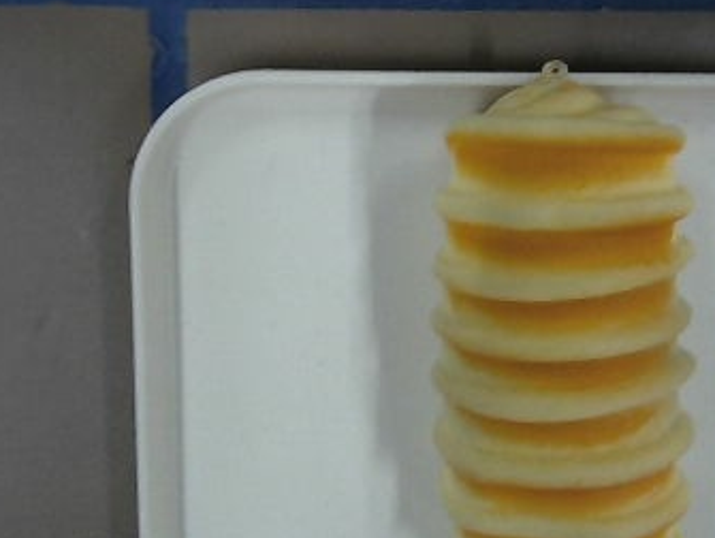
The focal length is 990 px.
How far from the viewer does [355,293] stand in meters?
0.277

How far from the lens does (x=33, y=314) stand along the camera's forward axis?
278 mm

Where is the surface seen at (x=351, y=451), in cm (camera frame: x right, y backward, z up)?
(-0.2, -29.1, -5.3)

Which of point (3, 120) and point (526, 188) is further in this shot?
point (3, 120)

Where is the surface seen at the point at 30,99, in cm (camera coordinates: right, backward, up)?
(-8.7, -26.1, 4.5)

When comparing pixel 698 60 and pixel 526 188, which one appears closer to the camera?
pixel 526 188

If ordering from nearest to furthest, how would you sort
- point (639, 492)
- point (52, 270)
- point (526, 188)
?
point (526, 188)
point (639, 492)
point (52, 270)

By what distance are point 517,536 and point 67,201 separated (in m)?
0.148

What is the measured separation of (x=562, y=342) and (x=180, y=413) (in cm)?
11.2

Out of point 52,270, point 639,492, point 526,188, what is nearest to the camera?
point 526,188

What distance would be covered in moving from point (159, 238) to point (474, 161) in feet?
0.289

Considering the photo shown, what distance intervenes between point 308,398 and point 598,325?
8.9 cm

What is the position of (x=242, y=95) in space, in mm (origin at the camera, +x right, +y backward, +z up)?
(-30, -259, 46)

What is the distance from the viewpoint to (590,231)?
230 mm

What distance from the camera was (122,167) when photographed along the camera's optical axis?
267mm

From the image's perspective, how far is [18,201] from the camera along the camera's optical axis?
268mm

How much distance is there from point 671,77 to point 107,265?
0.158 m

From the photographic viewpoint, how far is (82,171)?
10.50 inches

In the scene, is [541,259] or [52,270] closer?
[541,259]

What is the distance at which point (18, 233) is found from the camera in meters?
0.271

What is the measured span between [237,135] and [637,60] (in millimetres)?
109

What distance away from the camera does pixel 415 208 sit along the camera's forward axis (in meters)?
0.271

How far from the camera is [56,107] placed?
10.29 inches
